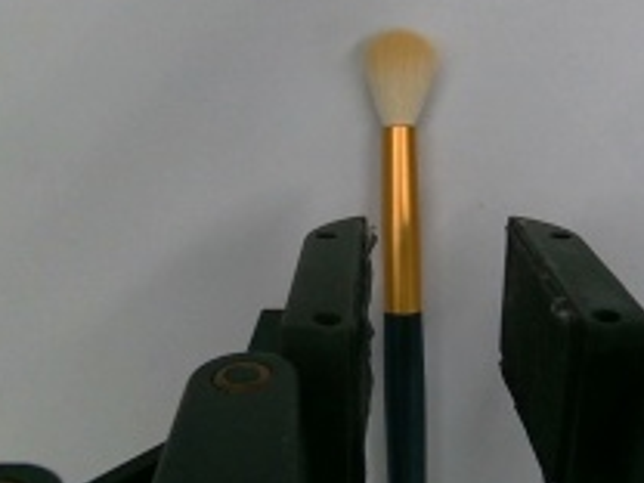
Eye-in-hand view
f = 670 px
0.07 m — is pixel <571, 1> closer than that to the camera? no
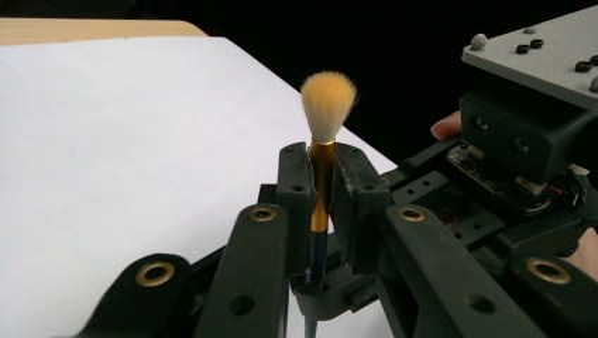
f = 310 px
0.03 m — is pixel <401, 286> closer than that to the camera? no
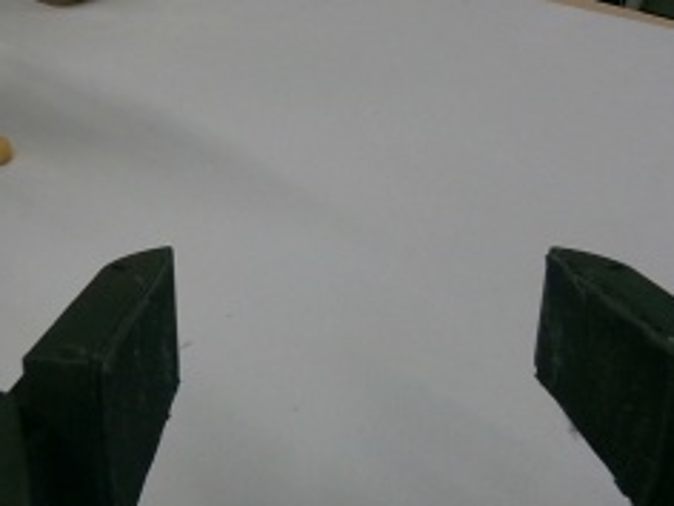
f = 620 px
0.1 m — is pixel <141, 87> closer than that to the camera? no
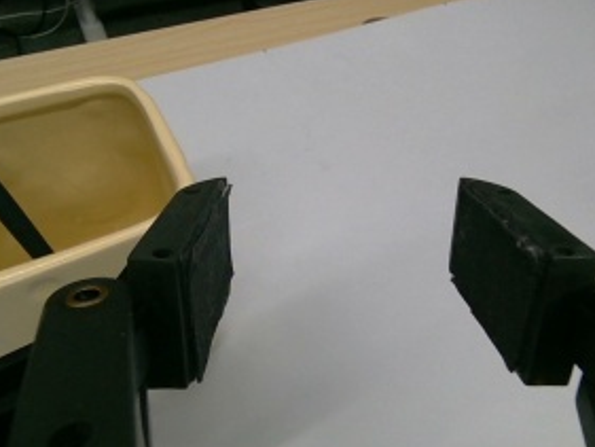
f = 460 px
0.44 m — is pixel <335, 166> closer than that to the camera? yes
